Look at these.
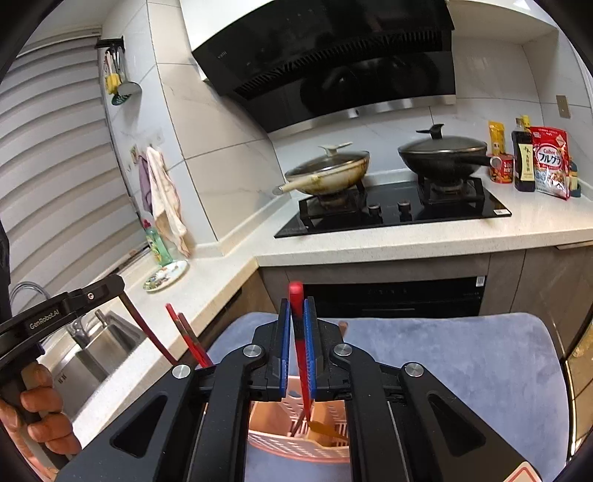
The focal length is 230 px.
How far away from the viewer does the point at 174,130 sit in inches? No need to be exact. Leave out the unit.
23
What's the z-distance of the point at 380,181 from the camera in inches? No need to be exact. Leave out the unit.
38
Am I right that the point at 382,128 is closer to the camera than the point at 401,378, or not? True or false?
False
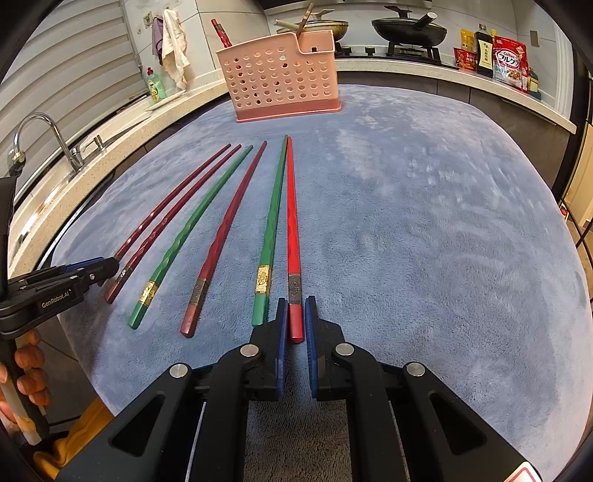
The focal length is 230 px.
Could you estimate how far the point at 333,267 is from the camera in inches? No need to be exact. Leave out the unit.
5
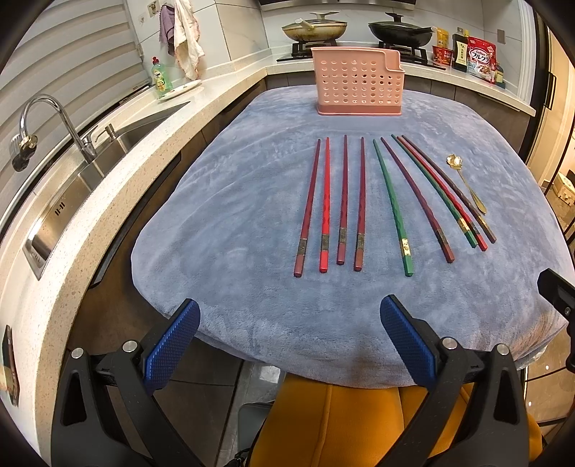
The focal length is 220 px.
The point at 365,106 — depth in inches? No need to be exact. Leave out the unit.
15
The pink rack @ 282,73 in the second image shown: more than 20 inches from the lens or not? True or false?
False
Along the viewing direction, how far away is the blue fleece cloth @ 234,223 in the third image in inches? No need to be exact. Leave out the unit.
10
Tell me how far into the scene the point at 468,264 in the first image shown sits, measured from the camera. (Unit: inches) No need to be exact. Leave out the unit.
18
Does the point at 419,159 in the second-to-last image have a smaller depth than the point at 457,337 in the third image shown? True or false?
False
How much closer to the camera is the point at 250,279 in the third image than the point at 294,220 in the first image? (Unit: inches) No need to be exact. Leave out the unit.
25
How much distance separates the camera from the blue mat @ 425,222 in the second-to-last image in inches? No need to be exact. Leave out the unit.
6
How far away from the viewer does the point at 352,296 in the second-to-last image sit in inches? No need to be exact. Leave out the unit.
5
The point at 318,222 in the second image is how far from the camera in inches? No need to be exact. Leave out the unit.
6
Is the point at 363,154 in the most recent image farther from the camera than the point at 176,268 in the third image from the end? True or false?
False
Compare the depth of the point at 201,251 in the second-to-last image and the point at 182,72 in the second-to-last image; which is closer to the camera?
point at 201,251 in the second-to-last image
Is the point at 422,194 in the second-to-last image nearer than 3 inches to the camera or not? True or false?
False
